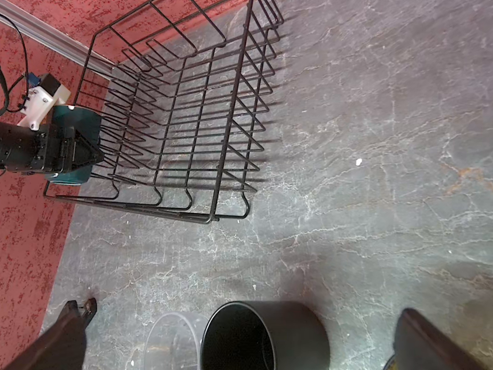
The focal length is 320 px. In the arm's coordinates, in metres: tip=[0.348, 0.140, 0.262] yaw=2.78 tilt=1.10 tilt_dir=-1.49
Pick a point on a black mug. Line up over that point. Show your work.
Black mug: pixel (251, 359)
Going straight down, the gripper lands at: (428, 328)
Error right in the image ≈ -0.163 m
Error up in the image ≈ -0.029 m
Image right, in the arm's axes = (cos(yaw), sin(yaw)) = (cos(2.78), sin(2.78)) = (-0.935, 0.354)
Image up, in the arm's axes = (-sin(yaw), cos(yaw)) = (-0.354, -0.935)
Move = error right · image right + error up · image up = -0.163 · (-0.935, 0.354) + (-0.029) · (-0.354, -0.935) = (0.163, -0.031) m
Target = tip + move = (0.348, 0.140) + (0.163, -0.031) = (0.511, 0.109) m
Length of the move = √(0.163² + (-0.031)²) = 0.166 m
Lined up before the move (within 0.02 m)? 0.166 ≥ 0.02, so no
